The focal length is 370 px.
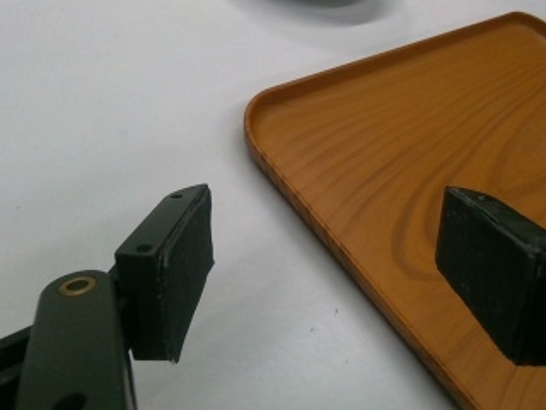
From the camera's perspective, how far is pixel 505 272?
7.5 cm

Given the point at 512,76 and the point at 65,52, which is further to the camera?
the point at 512,76

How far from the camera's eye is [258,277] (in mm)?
160

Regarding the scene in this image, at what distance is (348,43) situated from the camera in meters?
0.28

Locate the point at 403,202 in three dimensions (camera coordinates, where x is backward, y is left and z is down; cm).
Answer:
(-19.9, -7.1, -0.1)

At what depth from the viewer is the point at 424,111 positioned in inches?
9.82

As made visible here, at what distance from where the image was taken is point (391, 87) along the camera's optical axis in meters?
0.26

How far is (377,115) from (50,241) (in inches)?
7.55

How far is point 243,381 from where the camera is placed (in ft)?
0.45

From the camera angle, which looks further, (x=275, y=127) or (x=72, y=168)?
(x=275, y=127)

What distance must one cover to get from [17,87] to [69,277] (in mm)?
162

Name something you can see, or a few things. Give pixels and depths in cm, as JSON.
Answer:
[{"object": "tray", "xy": [458, 144], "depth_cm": 23.9}]

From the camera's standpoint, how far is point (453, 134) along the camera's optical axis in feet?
0.80

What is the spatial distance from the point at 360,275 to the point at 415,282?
3.1 cm

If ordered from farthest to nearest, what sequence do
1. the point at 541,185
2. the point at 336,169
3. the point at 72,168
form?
the point at 541,185 → the point at 336,169 → the point at 72,168

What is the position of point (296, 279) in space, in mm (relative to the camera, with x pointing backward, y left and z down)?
(-164, -10, 33)

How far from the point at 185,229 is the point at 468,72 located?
0.976 ft

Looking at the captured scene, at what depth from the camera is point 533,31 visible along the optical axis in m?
0.37
